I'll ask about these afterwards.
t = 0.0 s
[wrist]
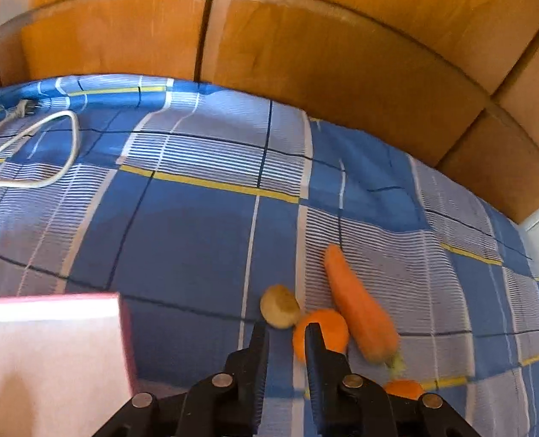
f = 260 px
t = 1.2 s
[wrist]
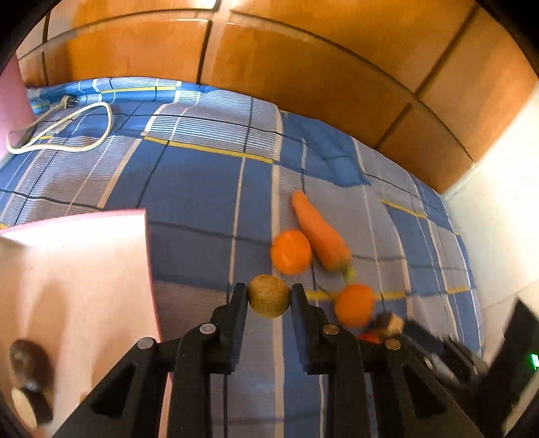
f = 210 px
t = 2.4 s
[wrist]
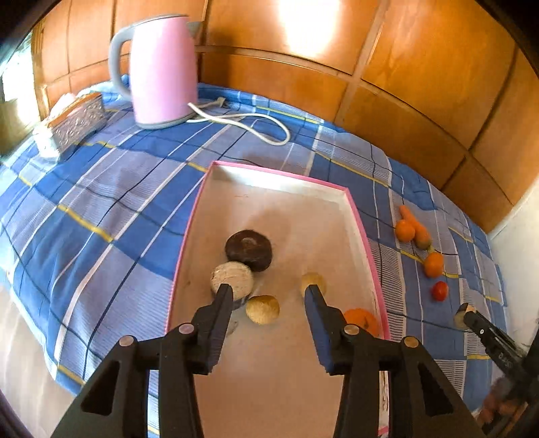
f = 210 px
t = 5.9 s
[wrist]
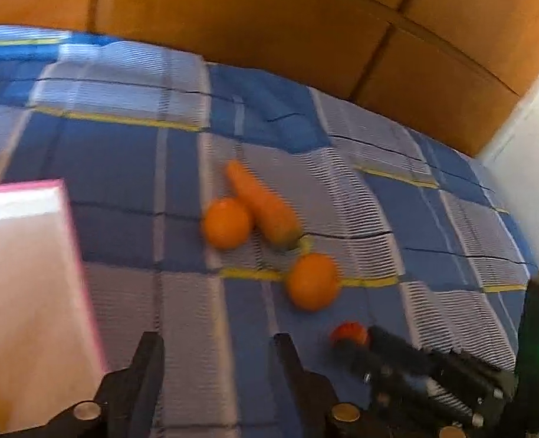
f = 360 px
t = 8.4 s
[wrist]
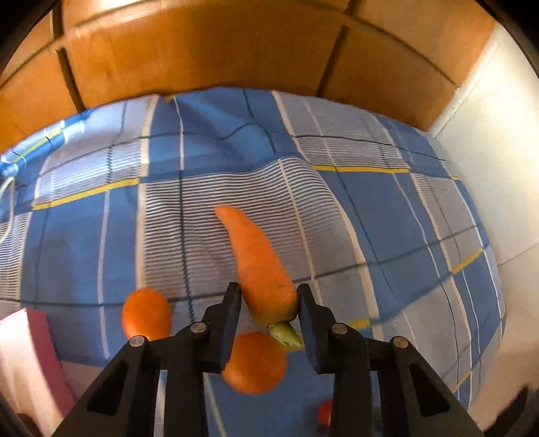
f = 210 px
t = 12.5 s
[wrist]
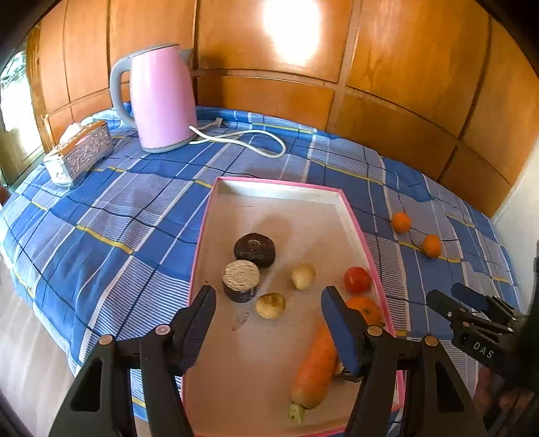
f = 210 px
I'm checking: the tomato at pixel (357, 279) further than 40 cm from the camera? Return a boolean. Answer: False
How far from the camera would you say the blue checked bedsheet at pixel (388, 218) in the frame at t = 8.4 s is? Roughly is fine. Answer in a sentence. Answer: Along the camera's viewing axis, the blue checked bedsheet at pixel (388, 218) in the frame at t = 8.4 s is 20 cm out.
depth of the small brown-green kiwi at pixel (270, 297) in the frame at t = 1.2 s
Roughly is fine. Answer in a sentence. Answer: The small brown-green kiwi at pixel (270, 297) in the frame at t = 1.2 s appears at a camera distance of 11 cm.
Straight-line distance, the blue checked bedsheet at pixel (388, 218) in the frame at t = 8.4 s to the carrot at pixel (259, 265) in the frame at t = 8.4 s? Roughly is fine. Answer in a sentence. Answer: The direct distance between the blue checked bedsheet at pixel (388, 218) in the frame at t = 8.4 s and the carrot at pixel (259, 265) in the frame at t = 8.4 s works out to 16 cm.
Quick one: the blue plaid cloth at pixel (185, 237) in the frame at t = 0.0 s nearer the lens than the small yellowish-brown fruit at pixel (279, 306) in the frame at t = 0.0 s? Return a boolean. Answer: False
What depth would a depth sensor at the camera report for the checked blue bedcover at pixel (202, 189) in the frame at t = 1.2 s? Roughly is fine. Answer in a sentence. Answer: The checked blue bedcover at pixel (202, 189) in the frame at t = 1.2 s is at a depth of 20 cm.
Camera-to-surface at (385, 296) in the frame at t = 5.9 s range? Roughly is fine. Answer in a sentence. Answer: The surface at (385, 296) in the frame at t = 5.9 s sits 30 cm from the camera.
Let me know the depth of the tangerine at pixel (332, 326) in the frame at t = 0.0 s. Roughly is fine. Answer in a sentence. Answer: Relative to the camera, the tangerine at pixel (332, 326) in the frame at t = 0.0 s sits at a depth of 15 cm.
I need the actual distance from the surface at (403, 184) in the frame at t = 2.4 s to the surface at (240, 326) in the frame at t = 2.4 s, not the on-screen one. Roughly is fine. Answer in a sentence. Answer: Between the surface at (403, 184) in the frame at t = 2.4 s and the surface at (240, 326) in the frame at t = 2.4 s, the distance is 42 cm.
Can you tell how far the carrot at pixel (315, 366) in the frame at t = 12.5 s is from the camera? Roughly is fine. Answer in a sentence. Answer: The carrot at pixel (315, 366) in the frame at t = 12.5 s has a depth from the camera of 14 cm.
